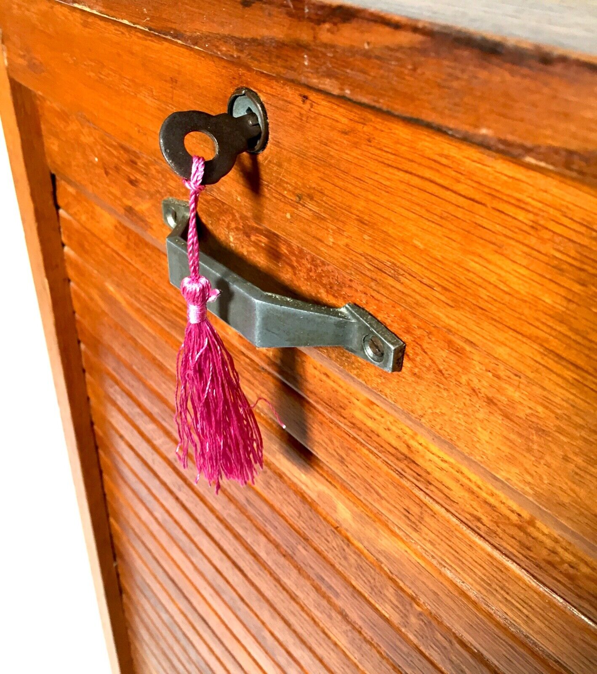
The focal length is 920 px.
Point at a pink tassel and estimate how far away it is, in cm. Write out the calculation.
Position in the image: (209, 380)
Endpoints: (193, 159), (217, 490)
Span in the image = sqrt((217 - 193)**2 + (490 - 159)**2) = 332 px
True span ~ 11.5 cm
Distance from the camera = focal length * true span / span in the image = 920 * 11.5 / 332 = 31.9 cm
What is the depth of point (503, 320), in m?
0.243
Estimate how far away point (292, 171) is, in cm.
27.6
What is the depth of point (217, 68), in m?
0.283
